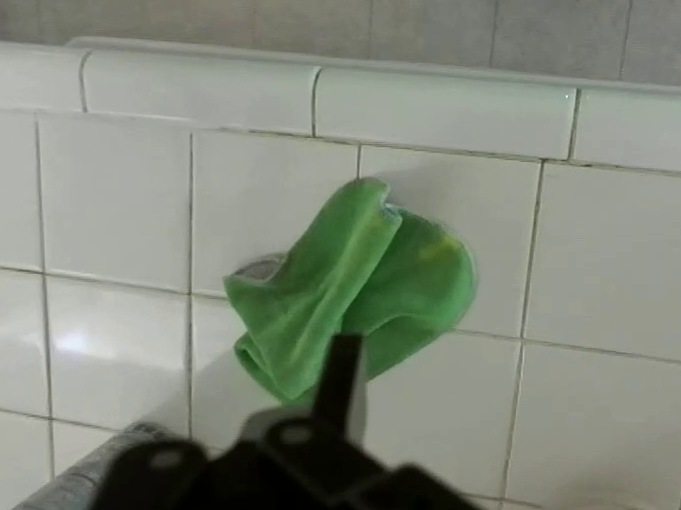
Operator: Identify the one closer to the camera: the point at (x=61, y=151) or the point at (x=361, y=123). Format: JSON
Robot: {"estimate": "point at (x=361, y=123)"}
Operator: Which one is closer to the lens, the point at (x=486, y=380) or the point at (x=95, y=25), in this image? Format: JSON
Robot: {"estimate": "point at (x=486, y=380)"}
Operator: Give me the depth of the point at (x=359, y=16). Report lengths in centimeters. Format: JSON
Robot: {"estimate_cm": 141}
